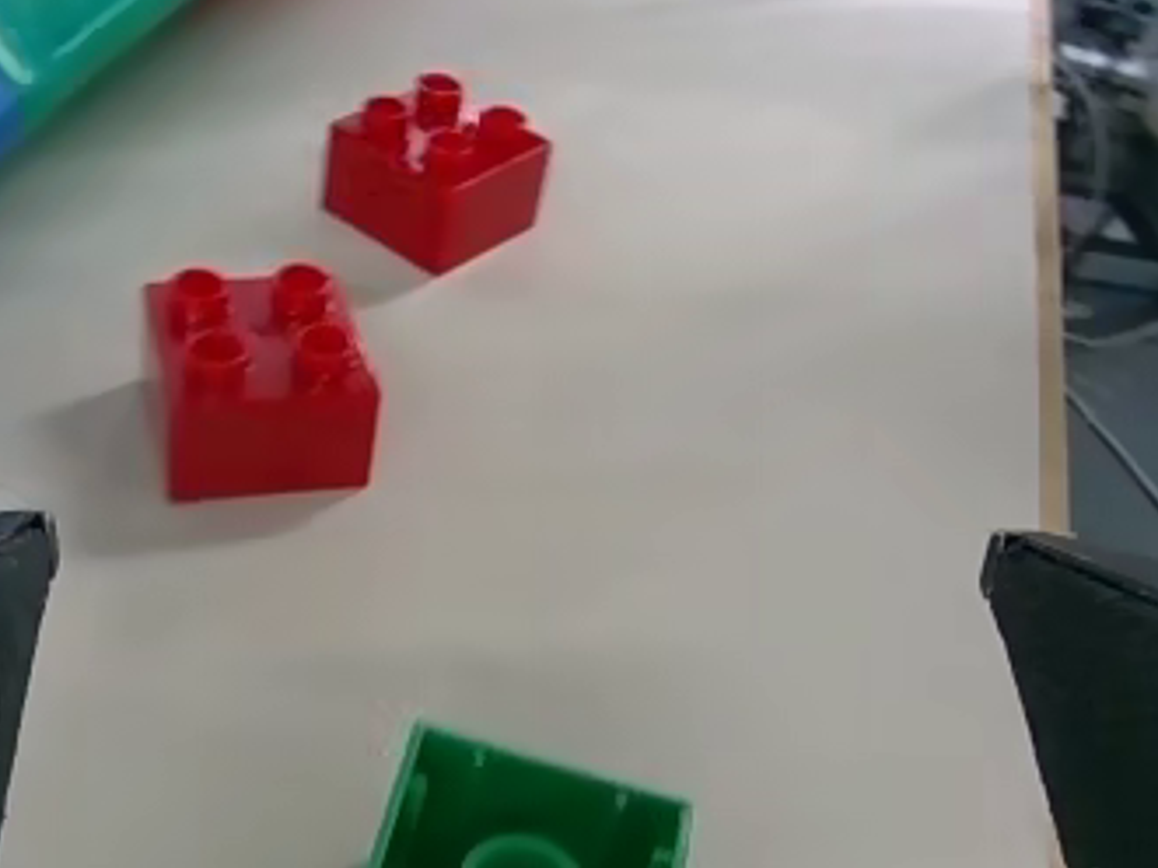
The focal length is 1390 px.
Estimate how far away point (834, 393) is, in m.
0.242
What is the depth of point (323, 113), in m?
0.298
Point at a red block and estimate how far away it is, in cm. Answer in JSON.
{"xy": [264, 372], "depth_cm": 20.7}
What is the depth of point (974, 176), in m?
0.307
